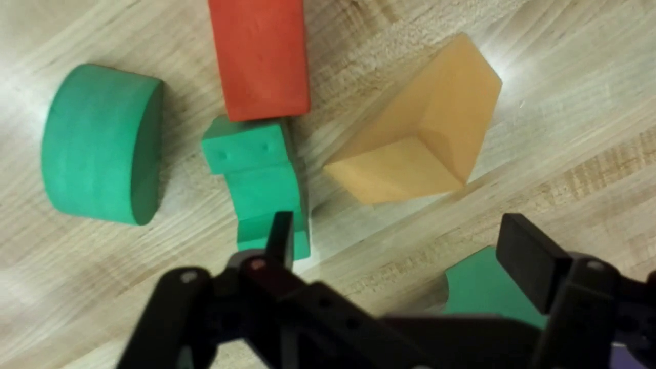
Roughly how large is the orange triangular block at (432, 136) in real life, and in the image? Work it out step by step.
True span ≈ 9.9 cm
Edges: (365, 202), (496, 75)
Span in pixels = sqrt((496 - 365)^2 + (202 - 75)^2) = 182 px
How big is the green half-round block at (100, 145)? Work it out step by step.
True span ≈ 7.3 cm
Edges: (97, 218), (105, 67)
Span in pixels = sqrt((105 - 97)^2 + (218 - 67)^2) = 151 px
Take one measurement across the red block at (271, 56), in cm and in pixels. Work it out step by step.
True span ≈ 3.6 cm
Edges: (218, 60), (306, 54)
Span in pixels = sqrt((306 - 218)^2 + (60 - 54)^2) = 88 px
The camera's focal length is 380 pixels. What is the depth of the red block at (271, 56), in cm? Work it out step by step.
Distance from the camera = focal length * true span / span in pixels = 380 * 3.6 / 88 = 15.5 cm
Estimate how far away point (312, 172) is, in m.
0.218
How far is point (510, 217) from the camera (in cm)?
15.2
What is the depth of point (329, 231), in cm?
23.7
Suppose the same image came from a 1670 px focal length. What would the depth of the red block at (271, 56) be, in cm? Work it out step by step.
Distance from the camera = focal length * true span / span in pixels = 1670 * 3.6 / 88 = 68.3 cm
